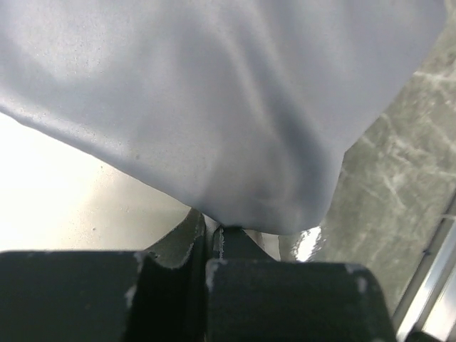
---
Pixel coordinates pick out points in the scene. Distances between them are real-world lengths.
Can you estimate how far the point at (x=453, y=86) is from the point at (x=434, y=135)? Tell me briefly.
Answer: I get 4.9 cm.
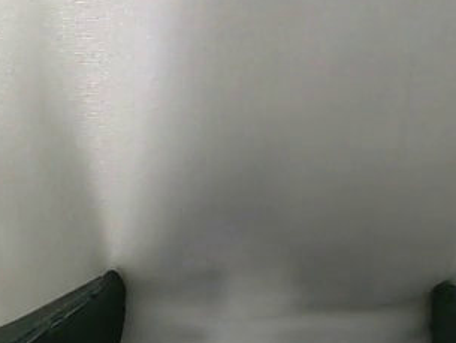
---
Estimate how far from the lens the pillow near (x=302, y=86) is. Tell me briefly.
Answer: Depth: 14.4 cm.
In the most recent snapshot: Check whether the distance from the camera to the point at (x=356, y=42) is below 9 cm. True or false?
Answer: false
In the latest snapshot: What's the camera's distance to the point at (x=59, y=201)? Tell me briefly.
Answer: 15.8 cm, roughly.
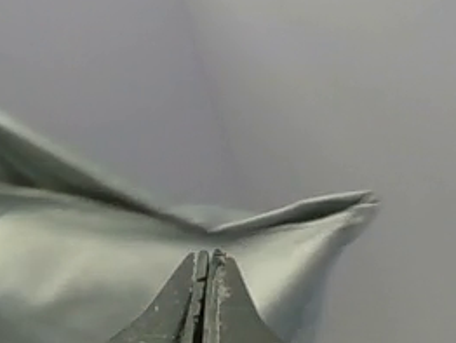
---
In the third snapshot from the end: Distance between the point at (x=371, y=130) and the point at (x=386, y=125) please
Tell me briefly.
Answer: Around 1.5 cm, point to point.
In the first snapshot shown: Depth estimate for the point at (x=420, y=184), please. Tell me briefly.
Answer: 26.1 cm or so.
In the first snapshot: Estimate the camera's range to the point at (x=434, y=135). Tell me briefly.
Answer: It's about 26.1 cm away.
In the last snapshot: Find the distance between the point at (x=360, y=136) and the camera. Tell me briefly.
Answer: It's 86.9 cm away.
